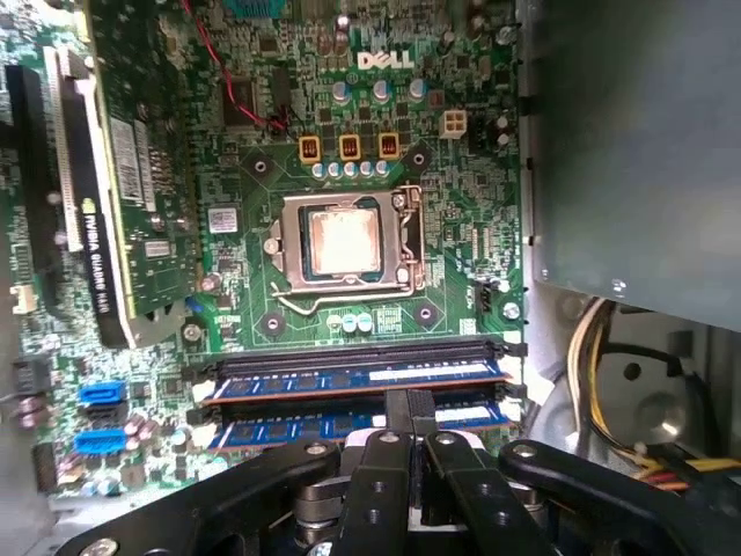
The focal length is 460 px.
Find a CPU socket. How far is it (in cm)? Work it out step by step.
Position in the image: (351, 246)
Edge pixels: (271, 258), (423, 243)
Size in pixels = sqrt((423 - 271)^2 + (258 - 243)^2) = 153 px
True size: about 7.3 cm
Distance from the camera = focal length * true size / size in pixels = 460 * 7.3 / 153 = 21.9 cm
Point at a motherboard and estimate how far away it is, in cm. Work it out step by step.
Position in the image: (284, 176)
Edge pixels: (10, 248), (520, 240)
Size in pixels = sqrt((520 - 10)^2 + (248 - 240)^2) = 510 px
True size: about 24.3 cm
Distance from the camera = focal length * true size / size in pixels = 460 * 24.3 / 510 = 21.9 cm
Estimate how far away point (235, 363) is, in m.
0.221
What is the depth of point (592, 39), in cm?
16.9
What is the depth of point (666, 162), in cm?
13.5
